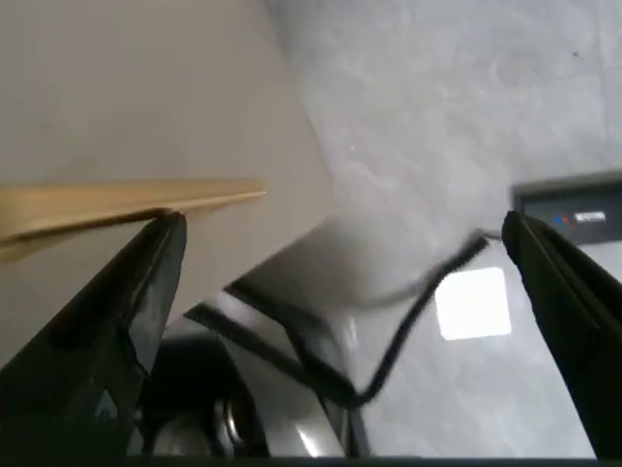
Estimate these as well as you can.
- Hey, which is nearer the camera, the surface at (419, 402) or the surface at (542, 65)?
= surface at (542, 65)
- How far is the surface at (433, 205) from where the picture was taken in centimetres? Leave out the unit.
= 75.7
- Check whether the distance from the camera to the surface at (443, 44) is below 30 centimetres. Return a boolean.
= false
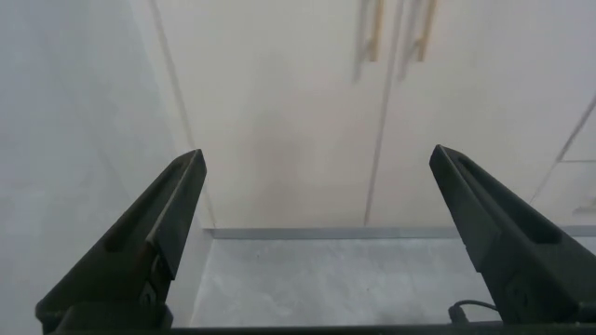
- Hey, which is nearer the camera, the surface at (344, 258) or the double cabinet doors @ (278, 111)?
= double cabinet doors @ (278, 111)
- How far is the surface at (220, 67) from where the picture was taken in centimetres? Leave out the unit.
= 54.4
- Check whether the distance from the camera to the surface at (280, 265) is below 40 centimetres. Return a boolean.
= false
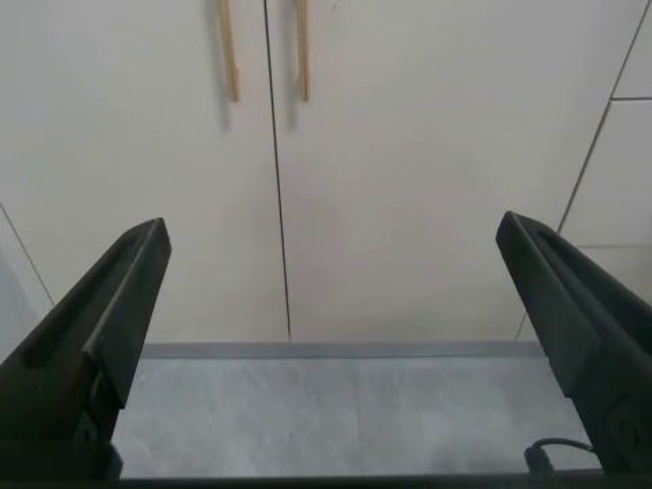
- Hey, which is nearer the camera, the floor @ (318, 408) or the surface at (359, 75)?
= surface at (359, 75)
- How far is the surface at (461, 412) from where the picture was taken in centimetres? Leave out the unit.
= 80.7
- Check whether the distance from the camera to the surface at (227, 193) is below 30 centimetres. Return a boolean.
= false
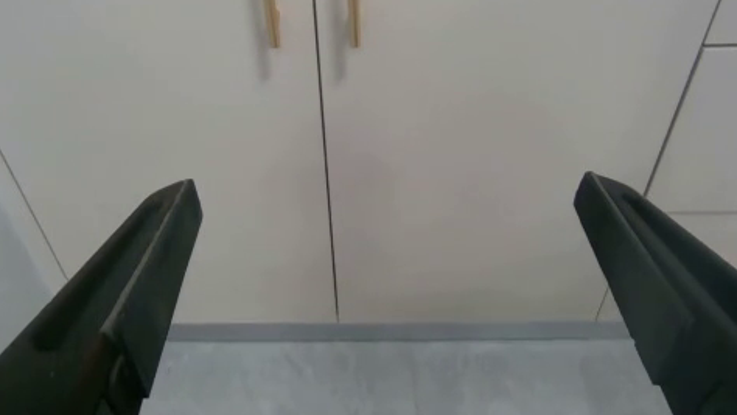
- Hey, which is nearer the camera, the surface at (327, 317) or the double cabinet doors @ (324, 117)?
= double cabinet doors @ (324, 117)
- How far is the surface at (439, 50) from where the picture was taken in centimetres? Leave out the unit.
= 53.1
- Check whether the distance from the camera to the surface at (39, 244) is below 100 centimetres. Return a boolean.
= true
